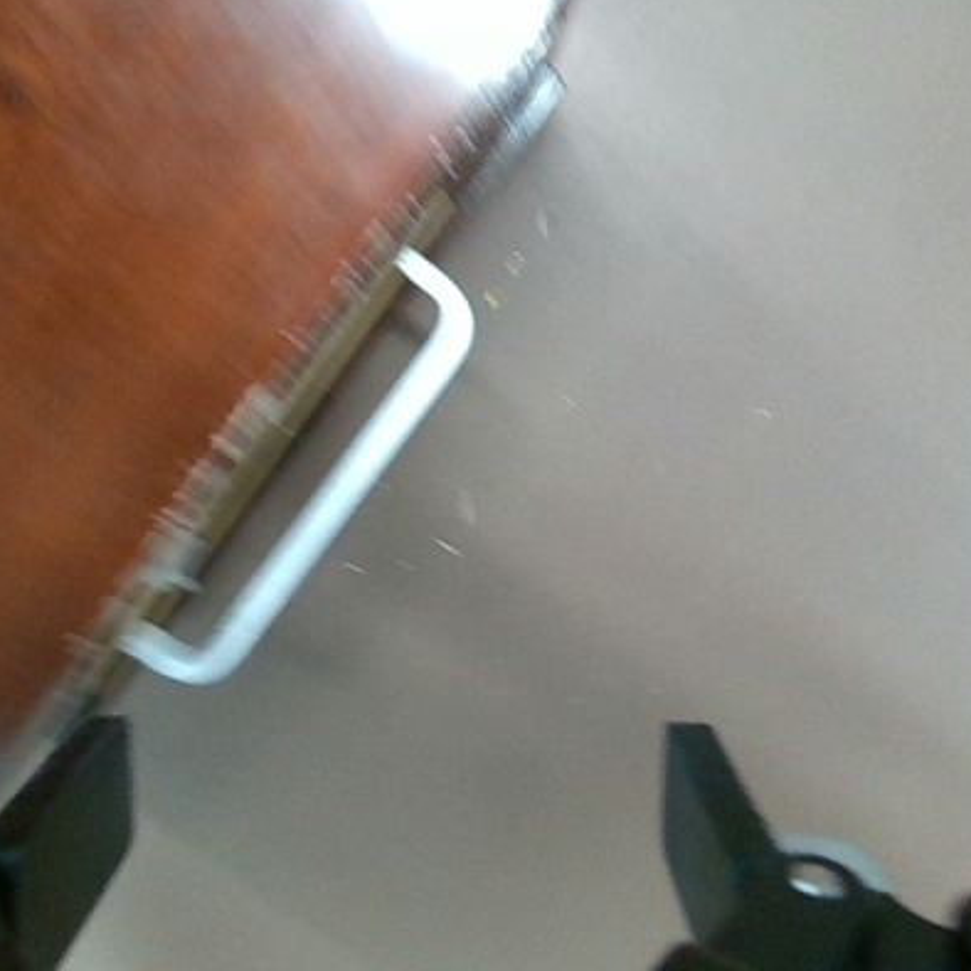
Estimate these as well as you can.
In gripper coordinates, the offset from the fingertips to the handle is two centimetres to the left, two centimetres up and eighteen centimetres forward.
